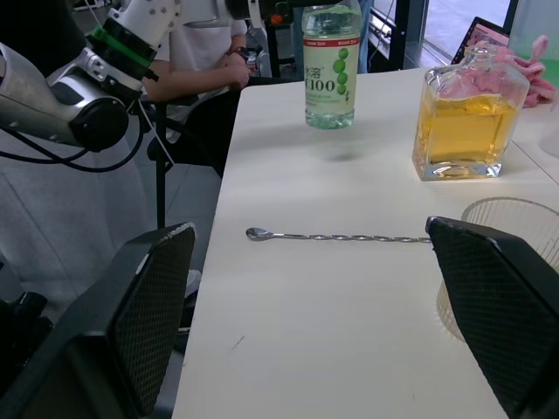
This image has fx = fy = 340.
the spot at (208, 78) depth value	99.7 centimetres
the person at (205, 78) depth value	99.4 centimetres
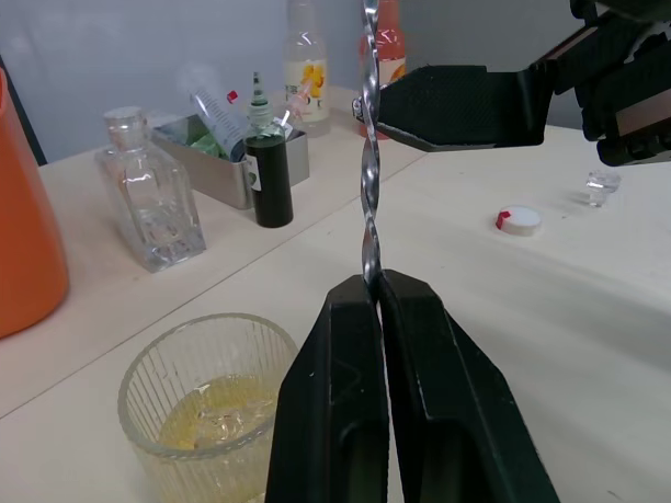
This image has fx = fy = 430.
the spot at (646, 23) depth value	13.0 centimetres
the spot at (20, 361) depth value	30.3 centimetres
